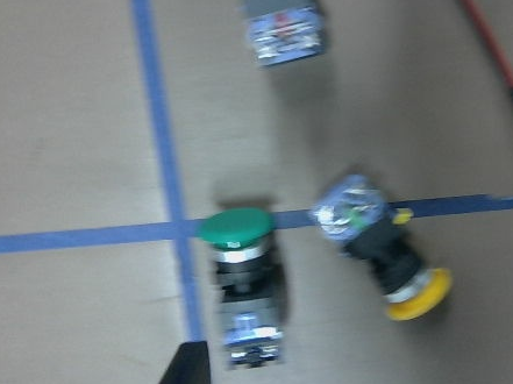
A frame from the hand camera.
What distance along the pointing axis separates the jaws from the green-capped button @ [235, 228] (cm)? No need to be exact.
11 centimetres
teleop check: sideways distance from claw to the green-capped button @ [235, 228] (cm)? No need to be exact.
left by 6 centimetres
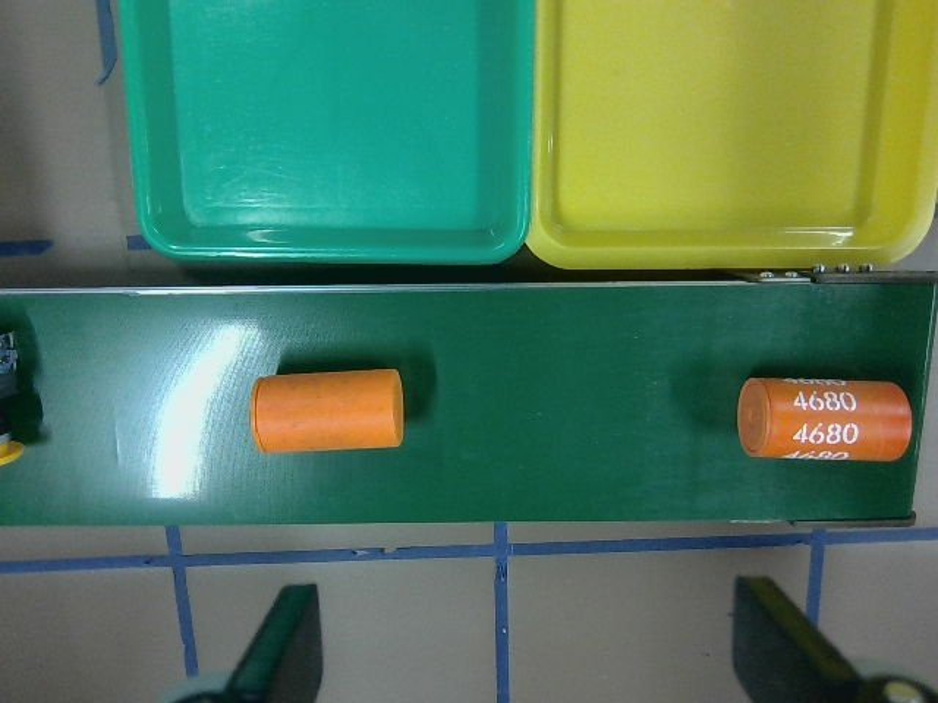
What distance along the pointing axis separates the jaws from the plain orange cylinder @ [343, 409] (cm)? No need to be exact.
23 centimetres
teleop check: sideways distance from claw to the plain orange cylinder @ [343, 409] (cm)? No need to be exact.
left by 9 centimetres
